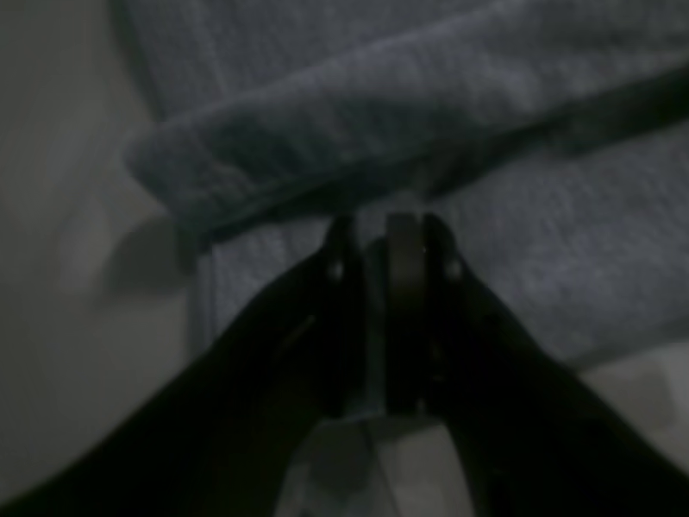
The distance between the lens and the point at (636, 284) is 4 inches.
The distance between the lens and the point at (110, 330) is 6 inches.
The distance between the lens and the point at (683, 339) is 5 inches.
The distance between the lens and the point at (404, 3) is 6 inches.
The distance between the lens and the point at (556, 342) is 4 inches.
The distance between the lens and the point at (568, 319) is 4 inches.
